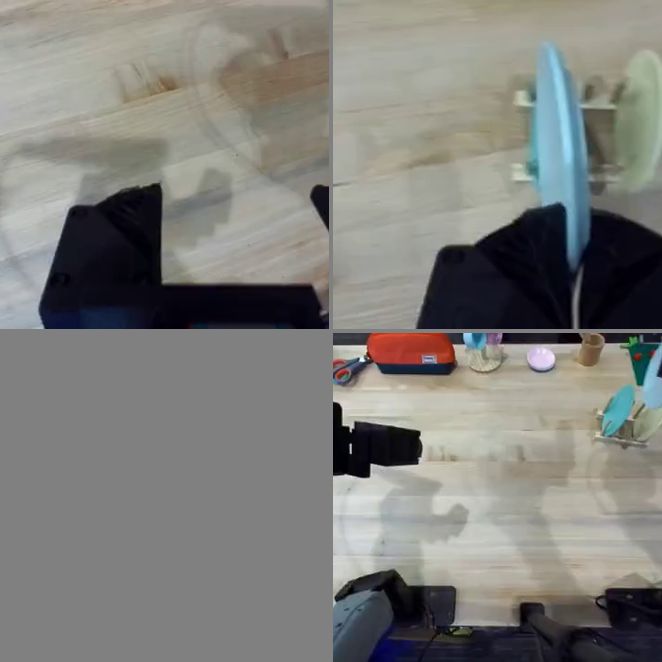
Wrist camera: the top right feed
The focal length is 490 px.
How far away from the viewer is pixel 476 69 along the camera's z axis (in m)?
0.477

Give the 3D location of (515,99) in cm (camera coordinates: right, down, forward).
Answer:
(1.8, -6.1, 46.9)

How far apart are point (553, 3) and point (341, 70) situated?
0.209m

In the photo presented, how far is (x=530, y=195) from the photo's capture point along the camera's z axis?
451 mm

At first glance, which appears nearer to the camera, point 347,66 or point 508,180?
point 508,180

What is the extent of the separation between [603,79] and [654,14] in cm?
8.6

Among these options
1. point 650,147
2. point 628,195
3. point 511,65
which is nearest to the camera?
point 650,147

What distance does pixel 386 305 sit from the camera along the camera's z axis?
44.3 centimetres

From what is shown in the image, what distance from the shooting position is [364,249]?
17.84 inches

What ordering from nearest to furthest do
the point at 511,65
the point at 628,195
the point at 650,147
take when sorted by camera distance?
1. the point at 650,147
2. the point at 628,195
3. the point at 511,65

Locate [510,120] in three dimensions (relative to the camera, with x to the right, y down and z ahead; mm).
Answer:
(13, -41, 465)

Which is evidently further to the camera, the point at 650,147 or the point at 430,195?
the point at 430,195

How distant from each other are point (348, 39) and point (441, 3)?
0.306 ft

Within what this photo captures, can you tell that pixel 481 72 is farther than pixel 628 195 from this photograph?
Yes

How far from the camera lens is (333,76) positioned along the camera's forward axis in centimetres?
48.6

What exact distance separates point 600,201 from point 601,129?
0.221 feet

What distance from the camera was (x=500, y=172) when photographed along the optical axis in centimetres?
45.7

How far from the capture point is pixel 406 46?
486 mm

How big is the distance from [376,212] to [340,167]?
0.053 meters

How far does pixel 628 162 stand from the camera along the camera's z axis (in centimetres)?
40.0

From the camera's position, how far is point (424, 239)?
45.1 centimetres

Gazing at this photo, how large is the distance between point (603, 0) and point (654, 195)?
0.199 meters

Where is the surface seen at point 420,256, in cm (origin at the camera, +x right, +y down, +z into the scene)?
(-6.7, 8.2, 44.8)
